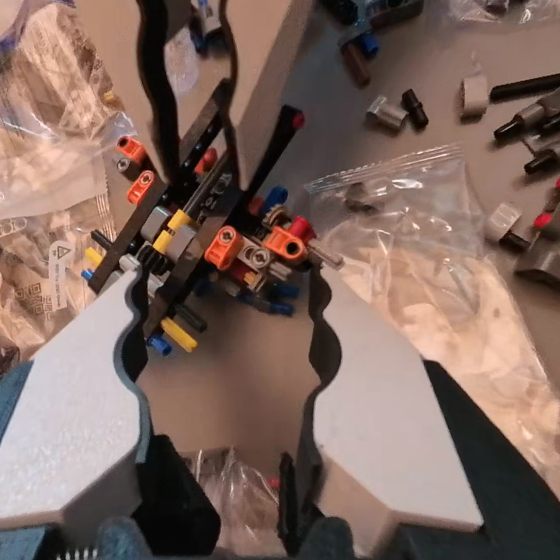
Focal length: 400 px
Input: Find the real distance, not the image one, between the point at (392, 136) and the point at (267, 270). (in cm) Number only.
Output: 8.4
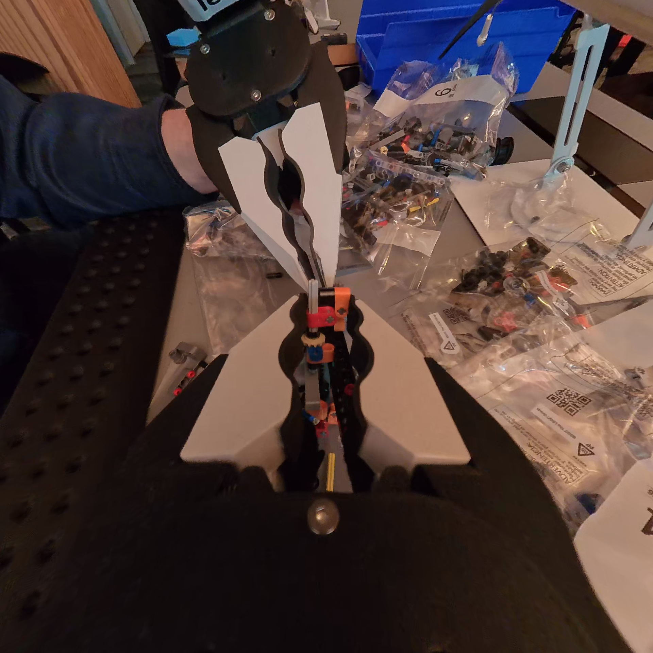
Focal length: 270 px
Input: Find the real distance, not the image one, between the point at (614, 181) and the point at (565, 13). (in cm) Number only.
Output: 28.7
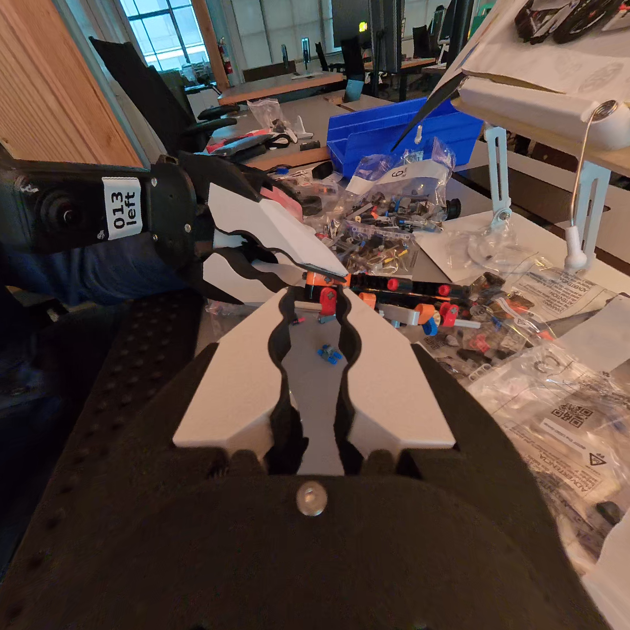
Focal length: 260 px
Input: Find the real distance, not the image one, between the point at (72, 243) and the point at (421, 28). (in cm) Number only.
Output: 611.7
